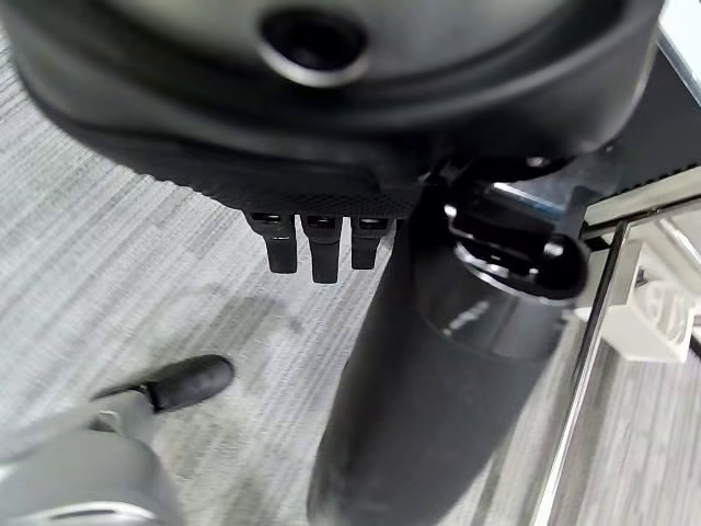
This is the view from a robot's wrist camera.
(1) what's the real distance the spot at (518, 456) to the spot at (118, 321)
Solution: 33.9 in
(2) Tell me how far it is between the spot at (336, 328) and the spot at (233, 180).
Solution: 23.7 in
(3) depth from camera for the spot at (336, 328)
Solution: 25.9 in
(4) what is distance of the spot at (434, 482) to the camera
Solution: 4.0 in
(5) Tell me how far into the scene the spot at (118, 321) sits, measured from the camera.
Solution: 20.6 in
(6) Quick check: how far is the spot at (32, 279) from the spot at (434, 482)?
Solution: 25.6 in
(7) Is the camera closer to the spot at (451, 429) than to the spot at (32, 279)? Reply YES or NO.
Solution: YES
